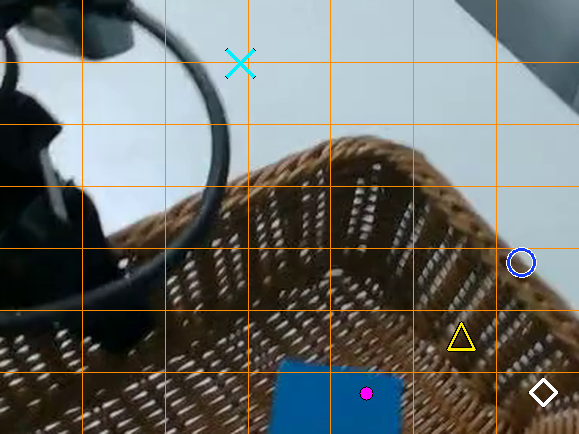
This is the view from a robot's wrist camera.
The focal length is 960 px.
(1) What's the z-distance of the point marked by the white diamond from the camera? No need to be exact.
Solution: 443 mm
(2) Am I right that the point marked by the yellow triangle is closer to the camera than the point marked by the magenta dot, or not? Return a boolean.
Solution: false
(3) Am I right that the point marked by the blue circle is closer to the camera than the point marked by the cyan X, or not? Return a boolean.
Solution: true
